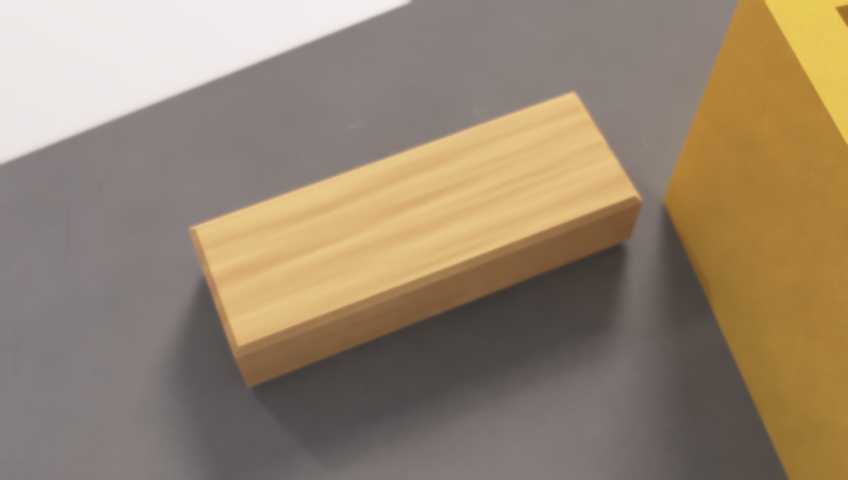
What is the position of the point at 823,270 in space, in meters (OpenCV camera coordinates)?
(0.069, 0.005, 0.174)

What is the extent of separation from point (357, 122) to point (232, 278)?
6.1 cm

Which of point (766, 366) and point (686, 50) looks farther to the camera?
point (686, 50)

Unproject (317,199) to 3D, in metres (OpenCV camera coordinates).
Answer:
(-0.023, -0.009, 0.218)

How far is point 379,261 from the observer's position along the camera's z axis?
0.211m

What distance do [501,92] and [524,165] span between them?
4.0 centimetres

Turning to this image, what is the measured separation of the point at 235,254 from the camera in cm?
21.2

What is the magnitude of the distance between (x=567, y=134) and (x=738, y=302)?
5.2 centimetres

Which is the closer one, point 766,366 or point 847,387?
point 847,387

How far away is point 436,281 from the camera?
21.0 cm

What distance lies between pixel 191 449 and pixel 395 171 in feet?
0.241

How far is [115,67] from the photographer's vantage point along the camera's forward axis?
1051mm

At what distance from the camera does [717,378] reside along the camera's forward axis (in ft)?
0.716

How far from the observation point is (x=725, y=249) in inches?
8.34

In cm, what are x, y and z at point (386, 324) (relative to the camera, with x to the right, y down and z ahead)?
(-0.8, 1.8, 21.8)

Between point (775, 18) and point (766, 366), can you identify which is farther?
point (766, 366)

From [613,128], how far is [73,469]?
148mm

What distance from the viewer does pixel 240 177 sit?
24.4cm

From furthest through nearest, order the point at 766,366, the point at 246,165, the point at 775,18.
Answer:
1. the point at 246,165
2. the point at 766,366
3. the point at 775,18

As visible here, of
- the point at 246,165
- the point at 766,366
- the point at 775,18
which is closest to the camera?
the point at 775,18

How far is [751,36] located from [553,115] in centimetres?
5.8

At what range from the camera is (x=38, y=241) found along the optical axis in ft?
0.774

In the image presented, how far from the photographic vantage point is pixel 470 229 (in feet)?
0.704
